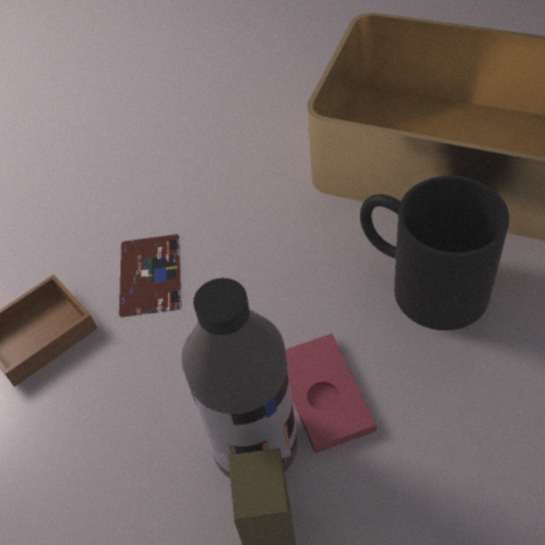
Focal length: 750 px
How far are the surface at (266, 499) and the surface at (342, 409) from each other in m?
0.139 m
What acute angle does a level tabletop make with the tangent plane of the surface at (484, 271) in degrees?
89°
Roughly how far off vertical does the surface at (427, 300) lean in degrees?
1°
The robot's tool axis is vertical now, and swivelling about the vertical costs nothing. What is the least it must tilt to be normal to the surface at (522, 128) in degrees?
0°
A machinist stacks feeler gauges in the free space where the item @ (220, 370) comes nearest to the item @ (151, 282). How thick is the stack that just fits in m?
0.111 m
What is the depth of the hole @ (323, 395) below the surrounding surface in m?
0.006 m
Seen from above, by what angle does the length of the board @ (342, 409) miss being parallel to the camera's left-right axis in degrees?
71°
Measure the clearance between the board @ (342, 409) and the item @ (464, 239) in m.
0.063 m
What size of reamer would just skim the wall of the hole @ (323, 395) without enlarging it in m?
0.024 m
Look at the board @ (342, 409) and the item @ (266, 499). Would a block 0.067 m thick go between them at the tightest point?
no
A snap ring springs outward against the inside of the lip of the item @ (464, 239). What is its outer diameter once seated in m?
0.073 m
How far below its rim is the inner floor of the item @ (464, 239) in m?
0.089 m
